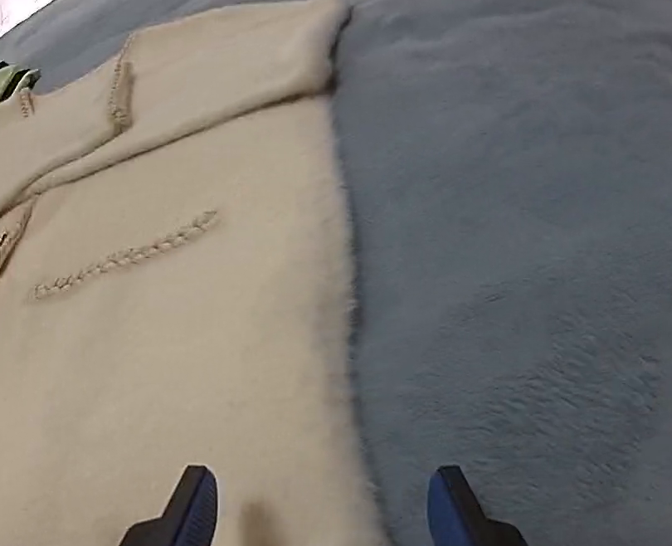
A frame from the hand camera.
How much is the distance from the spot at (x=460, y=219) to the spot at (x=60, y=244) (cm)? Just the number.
26.1
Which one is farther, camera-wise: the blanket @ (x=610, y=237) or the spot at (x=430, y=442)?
blanket @ (x=610, y=237)
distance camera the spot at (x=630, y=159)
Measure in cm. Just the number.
21.9
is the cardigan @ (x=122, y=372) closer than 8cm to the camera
no
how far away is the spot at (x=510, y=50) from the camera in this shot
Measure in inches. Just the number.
12.7
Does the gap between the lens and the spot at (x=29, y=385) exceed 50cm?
no
